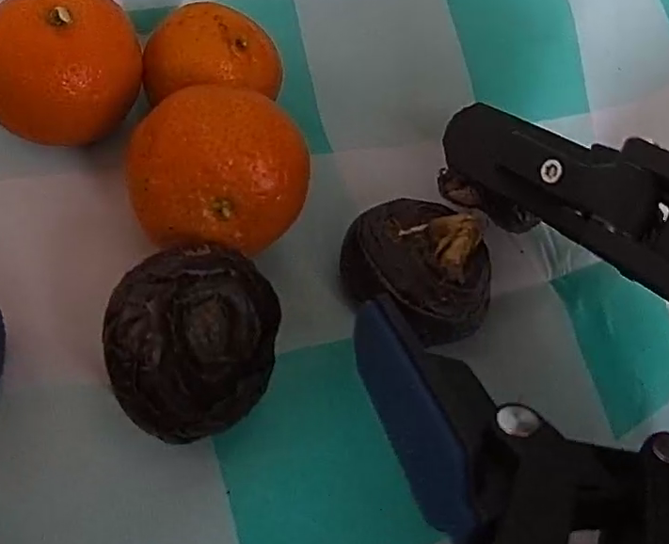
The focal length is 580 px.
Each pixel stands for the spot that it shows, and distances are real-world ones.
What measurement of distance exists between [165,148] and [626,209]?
0.097 m

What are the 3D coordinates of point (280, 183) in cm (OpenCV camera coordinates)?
(-1.2, -1.9, 12.4)

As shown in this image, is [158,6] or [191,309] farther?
[158,6]

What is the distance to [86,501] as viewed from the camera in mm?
106

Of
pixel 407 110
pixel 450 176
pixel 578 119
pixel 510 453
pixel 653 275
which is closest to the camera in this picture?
pixel 510 453

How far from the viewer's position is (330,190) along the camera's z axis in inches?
6.56

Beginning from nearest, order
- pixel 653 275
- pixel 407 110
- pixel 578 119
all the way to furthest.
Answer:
pixel 653 275 → pixel 407 110 → pixel 578 119

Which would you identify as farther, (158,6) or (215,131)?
(158,6)

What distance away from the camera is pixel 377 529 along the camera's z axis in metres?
0.125

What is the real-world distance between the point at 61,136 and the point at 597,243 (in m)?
0.128

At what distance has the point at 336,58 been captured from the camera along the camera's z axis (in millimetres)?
180

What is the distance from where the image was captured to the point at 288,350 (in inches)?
5.45

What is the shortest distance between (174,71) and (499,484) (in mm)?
117

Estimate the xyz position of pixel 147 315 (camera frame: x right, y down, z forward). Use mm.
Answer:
(-34, 9, 103)

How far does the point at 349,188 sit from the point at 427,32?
0.067m

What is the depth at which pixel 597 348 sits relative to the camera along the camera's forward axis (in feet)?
0.572

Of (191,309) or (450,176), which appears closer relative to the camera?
(191,309)

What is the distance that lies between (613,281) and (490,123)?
0.089 meters

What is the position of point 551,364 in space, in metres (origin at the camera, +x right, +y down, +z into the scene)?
(0.066, 0.029, 0.165)

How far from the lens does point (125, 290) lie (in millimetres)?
105

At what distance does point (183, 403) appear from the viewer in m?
0.104

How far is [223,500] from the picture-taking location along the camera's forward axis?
4.59 inches

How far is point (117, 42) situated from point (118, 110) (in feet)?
0.058
